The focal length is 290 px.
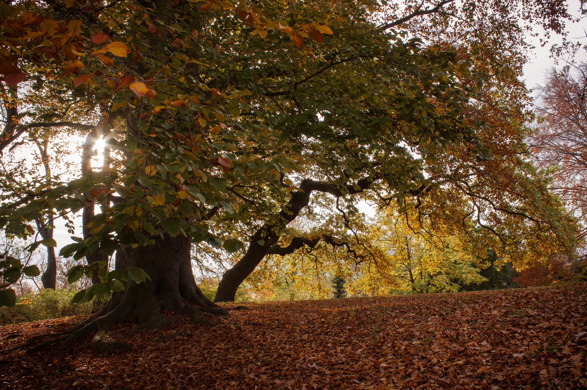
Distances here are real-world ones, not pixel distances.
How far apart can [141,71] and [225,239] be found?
5.27 metres

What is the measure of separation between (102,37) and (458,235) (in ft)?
40.0

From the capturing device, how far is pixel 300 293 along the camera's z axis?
32.4 metres

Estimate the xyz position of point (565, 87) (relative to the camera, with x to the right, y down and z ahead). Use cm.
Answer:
(1128, -444, 1198)

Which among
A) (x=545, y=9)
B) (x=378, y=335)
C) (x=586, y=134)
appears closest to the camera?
(x=378, y=335)

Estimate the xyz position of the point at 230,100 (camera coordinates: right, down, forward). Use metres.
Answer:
(-0.50, -0.75, 2.28)

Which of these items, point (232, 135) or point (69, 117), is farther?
point (69, 117)

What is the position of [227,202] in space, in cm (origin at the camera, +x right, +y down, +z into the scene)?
(-46, 5, 198)

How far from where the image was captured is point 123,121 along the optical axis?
659 centimetres

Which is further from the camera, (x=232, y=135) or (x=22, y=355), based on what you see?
(x=22, y=355)

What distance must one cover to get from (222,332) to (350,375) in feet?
9.95

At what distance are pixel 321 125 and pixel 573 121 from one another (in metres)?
15.7

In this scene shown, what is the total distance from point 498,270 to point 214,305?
19.4 m

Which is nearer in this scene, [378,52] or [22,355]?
[378,52]

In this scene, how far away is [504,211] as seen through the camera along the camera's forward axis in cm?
964

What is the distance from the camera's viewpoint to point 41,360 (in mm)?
4586

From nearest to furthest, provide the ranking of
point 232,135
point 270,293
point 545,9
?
point 232,135, point 545,9, point 270,293

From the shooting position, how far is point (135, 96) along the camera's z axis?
9.87 feet

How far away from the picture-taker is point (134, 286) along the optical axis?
6.44 meters

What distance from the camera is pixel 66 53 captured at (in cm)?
157

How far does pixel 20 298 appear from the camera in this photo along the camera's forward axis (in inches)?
392

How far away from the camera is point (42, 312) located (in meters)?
9.80

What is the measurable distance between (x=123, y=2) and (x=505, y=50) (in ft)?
29.0
